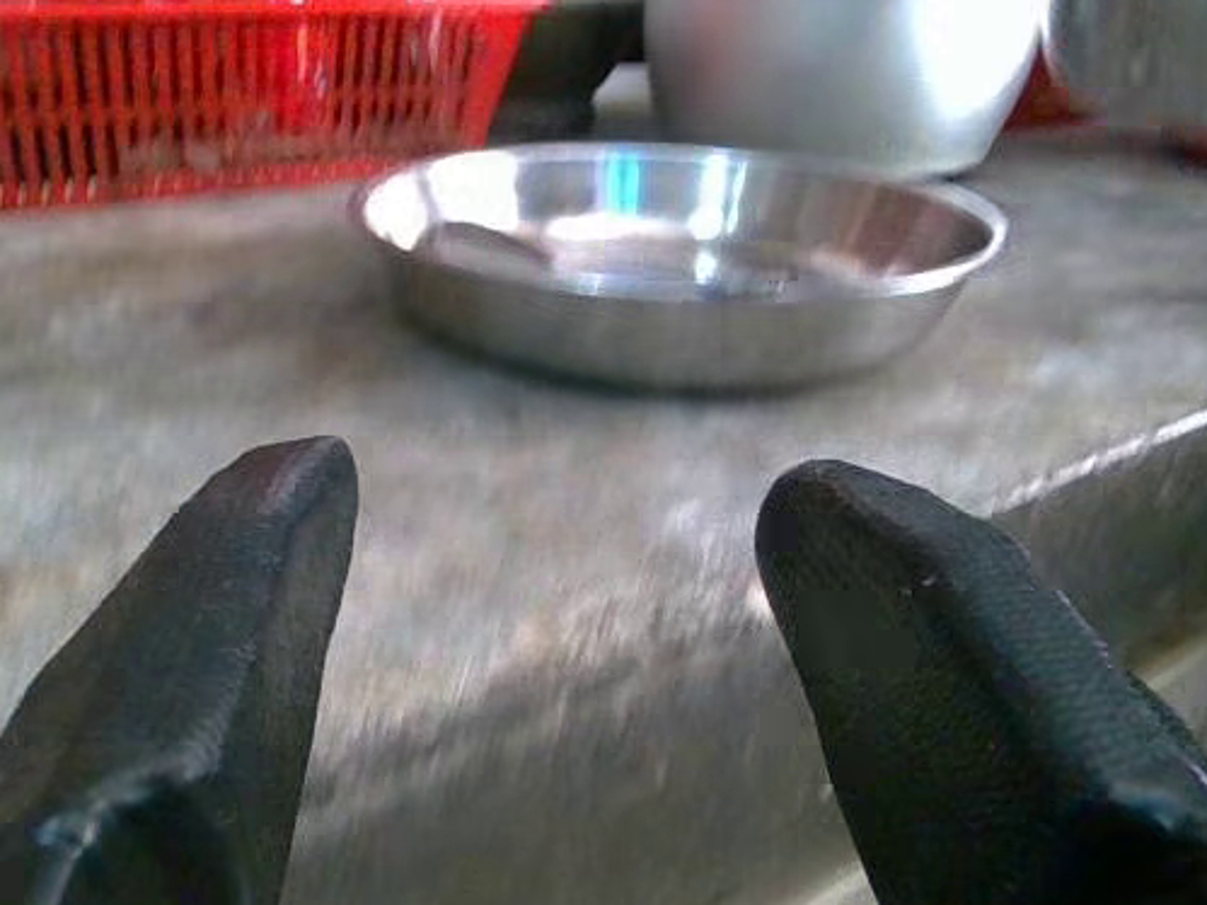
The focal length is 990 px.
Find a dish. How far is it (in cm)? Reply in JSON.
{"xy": [683, 252], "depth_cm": 34.1}
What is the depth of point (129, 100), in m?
0.40
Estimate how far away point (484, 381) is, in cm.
24.8
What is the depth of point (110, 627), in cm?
6.6
